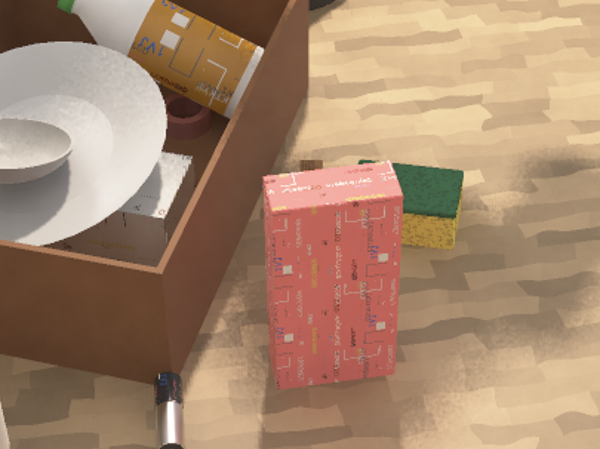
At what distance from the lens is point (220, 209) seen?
1.17 metres

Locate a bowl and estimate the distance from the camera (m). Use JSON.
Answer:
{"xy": [6, 148], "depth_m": 1.202}

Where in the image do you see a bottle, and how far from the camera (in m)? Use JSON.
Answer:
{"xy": [166, 42], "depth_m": 1.297}

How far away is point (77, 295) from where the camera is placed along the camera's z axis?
107.9 cm

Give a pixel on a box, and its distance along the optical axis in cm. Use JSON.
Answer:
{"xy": [332, 273], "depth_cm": 104.7}

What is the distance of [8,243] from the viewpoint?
1066mm

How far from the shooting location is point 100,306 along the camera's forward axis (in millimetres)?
1080

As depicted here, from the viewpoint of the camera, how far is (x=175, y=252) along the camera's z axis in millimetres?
1065

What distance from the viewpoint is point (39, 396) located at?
1.11m

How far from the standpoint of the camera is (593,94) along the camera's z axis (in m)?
1.39

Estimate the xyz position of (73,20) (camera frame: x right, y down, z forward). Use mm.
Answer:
(-218, -196, 1425)

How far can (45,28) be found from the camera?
4.729 ft

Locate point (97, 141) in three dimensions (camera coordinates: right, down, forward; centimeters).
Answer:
(-16.5, -6.7, 119.9)
